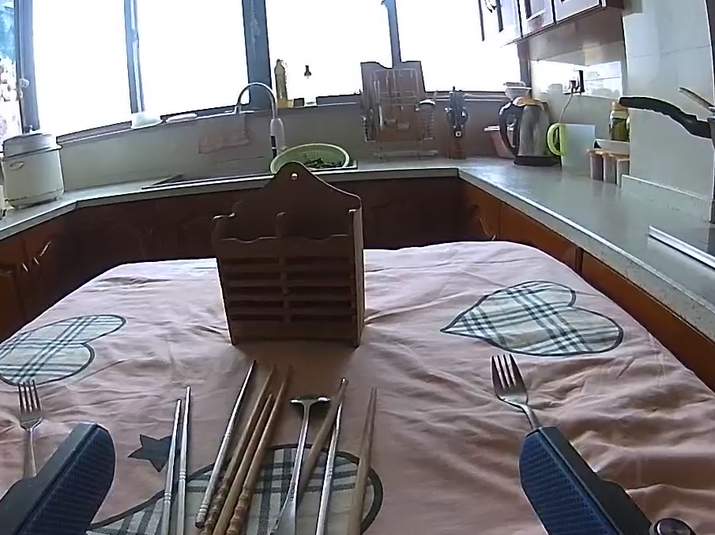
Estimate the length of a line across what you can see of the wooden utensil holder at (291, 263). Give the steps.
True span ≈ 14.3 cm
Opposite edges: (215, 259), (363, 254)
Span in pixels = √((363 - 215)² + (259 - 254)²) = 148 px
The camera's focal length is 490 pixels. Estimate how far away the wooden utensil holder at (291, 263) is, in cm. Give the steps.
Distance from the camera = focal length × true span / span in pixels = 490 × 14.3 / 148 = 47.3 cm
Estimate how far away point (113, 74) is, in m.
2.080
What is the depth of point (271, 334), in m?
0.487
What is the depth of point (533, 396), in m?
0.352
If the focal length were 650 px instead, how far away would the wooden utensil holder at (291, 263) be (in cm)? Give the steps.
Distance from the camera = focal length × true span / span in pixels = 650 × 14.3 / 148 = 62.8 cm
